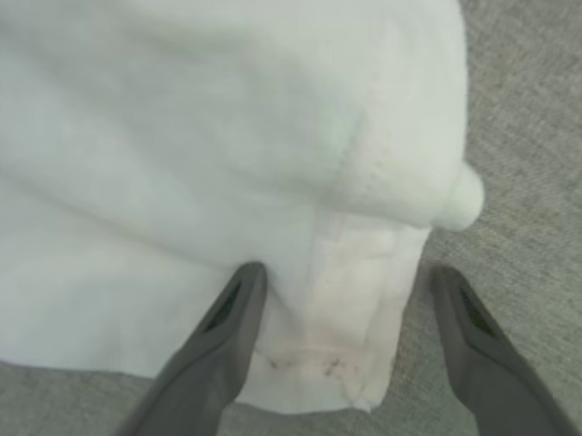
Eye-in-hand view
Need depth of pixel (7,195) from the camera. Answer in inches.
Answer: Its depth is about 3.8 in.
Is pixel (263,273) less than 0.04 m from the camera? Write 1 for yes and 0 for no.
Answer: 0
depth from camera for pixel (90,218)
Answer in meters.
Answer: It's about 0.096 m away.
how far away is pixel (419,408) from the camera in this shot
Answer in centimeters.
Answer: Pixel (419,408) sits about 9.8 cm away.
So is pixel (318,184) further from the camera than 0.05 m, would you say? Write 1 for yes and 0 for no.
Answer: 1
